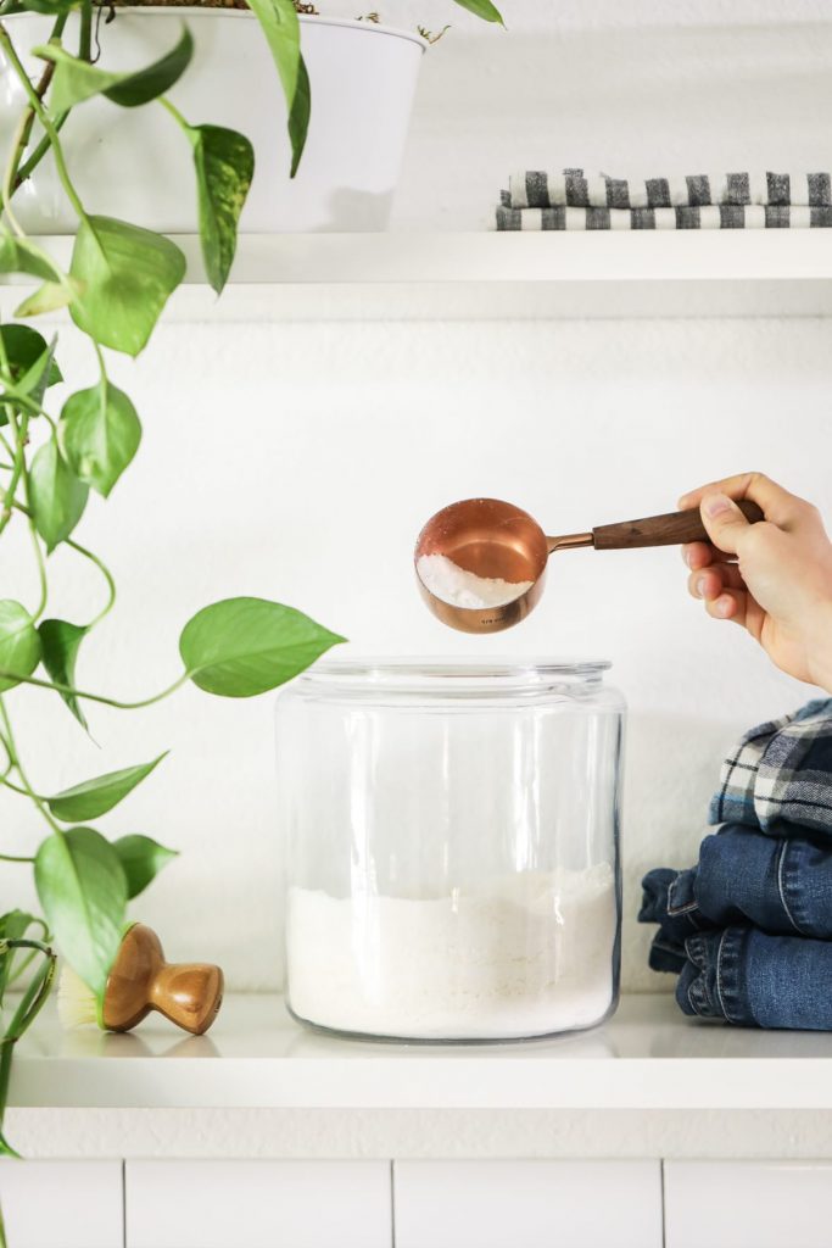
Let's figure out how wide the wooden scrub brush at (144, 989) is.
About 5.2 centimeters.
How far does the wooden scrub brush at (144, 989) extend at its longest?
It measures roughly 9.0 centimeters.
What does the copper measuring cup at (529, 551) measure lengthwise?
It's 18.7 centimeters long.
Measure the width of the glass jar at (453, 846) from the image.
roughly 17.5 centimeters
